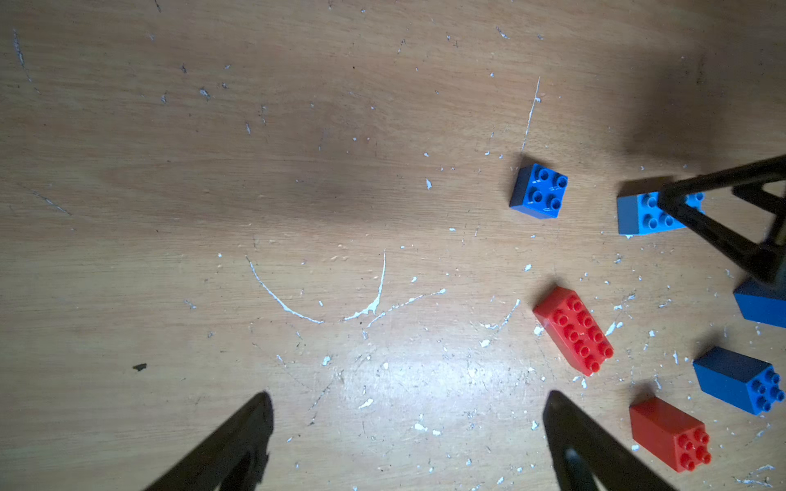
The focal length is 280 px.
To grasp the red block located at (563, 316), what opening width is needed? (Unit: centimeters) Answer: ~3.5cm.
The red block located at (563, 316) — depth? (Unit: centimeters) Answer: ~22.3cm.
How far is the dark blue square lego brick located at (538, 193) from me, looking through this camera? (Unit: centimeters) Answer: ~21.3cm.
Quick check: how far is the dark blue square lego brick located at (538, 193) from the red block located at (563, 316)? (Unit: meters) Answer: ~0.095m.
